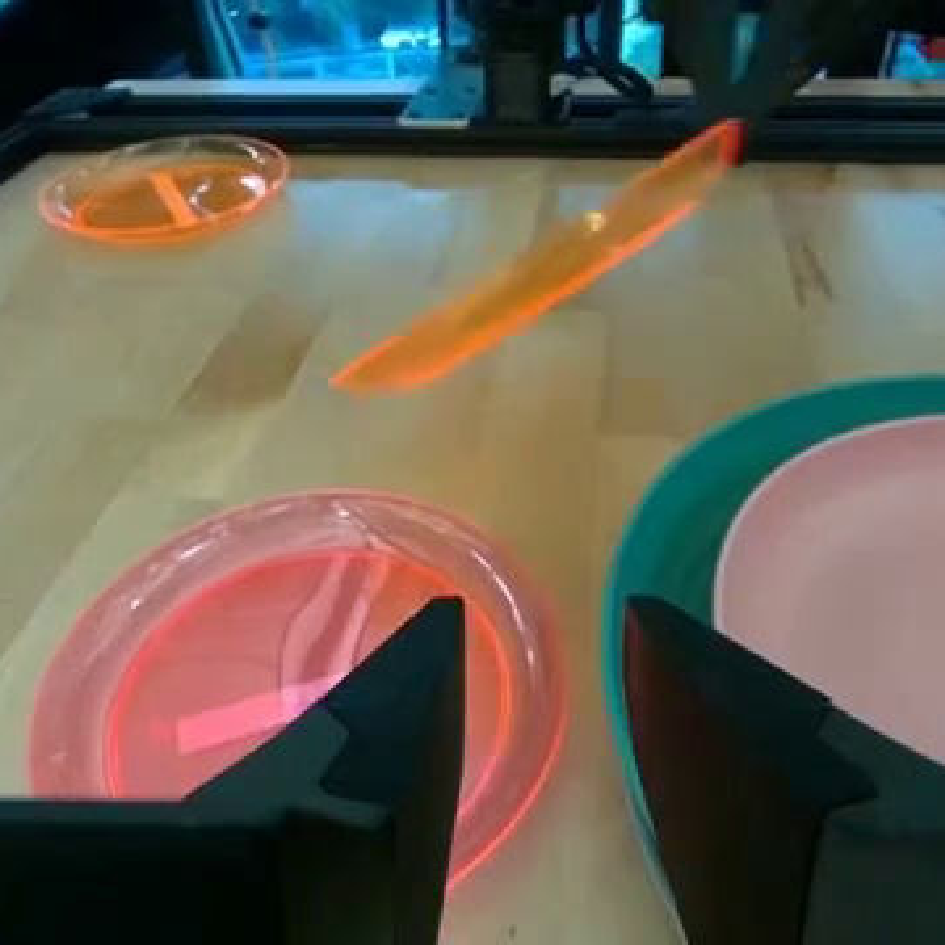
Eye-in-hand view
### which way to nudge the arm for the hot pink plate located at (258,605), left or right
Left.

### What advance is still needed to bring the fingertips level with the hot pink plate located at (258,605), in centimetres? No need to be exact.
Approx. 16 cm.

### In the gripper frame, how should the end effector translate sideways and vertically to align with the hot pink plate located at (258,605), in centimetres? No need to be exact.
Left by 8 cm, down by 8 cm.

